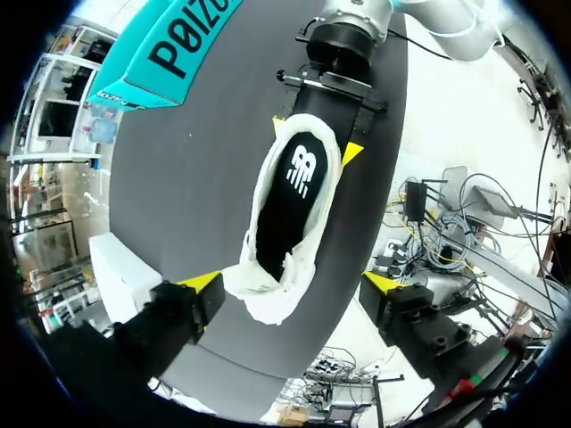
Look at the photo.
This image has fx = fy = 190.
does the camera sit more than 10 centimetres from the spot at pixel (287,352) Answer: Yes
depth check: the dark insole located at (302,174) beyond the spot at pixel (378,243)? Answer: No
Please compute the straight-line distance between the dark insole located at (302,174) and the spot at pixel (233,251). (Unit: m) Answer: Roughly 0.179 metres in a straight line.
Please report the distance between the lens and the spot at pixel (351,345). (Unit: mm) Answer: Around 1101 millimetres.
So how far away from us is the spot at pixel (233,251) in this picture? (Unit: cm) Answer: It's about 30.5 centimetres away.
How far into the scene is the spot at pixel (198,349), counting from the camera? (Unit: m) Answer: The camera is 0.379 metres from the spot at pixel (198,349).
